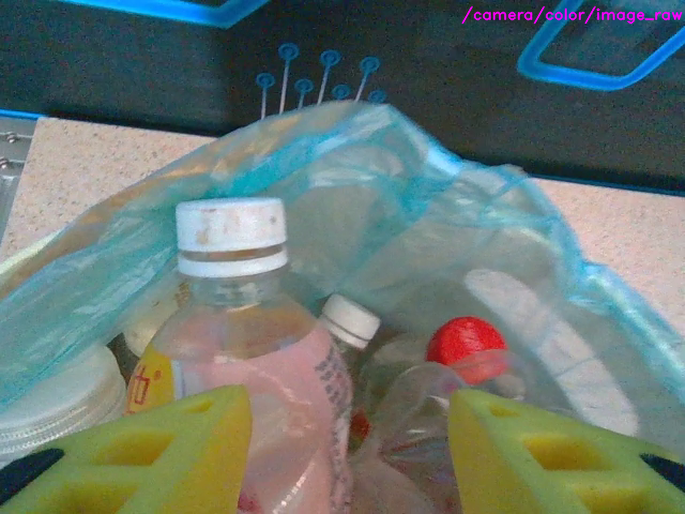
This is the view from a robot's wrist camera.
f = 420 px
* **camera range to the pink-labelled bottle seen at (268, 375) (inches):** 5
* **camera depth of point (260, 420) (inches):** 5
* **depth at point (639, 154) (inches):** 20
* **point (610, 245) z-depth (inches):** 21
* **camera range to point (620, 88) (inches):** 16
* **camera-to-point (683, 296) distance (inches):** 21
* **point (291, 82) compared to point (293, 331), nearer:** point (293, 331)
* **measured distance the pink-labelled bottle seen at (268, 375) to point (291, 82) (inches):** 14
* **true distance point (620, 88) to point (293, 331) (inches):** 17
